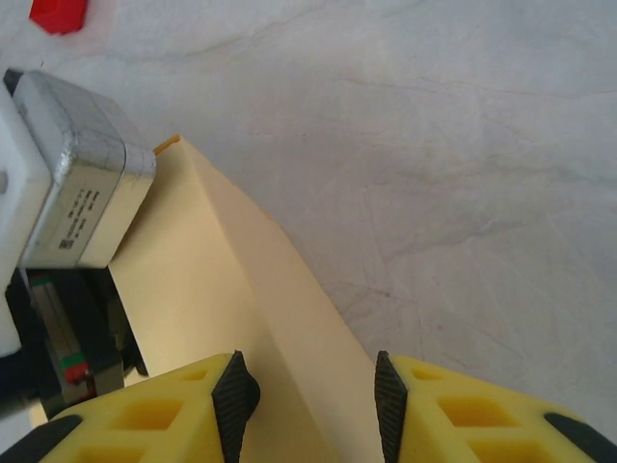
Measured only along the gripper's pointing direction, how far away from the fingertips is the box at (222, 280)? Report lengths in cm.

around 2.6 cm

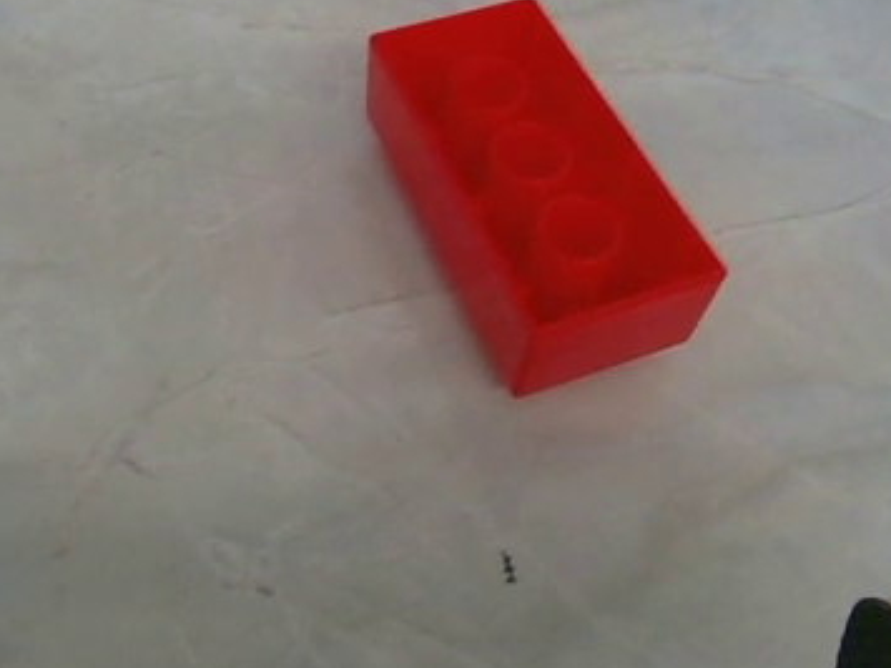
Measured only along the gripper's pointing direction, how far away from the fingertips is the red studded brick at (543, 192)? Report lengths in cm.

around 6.9 cm

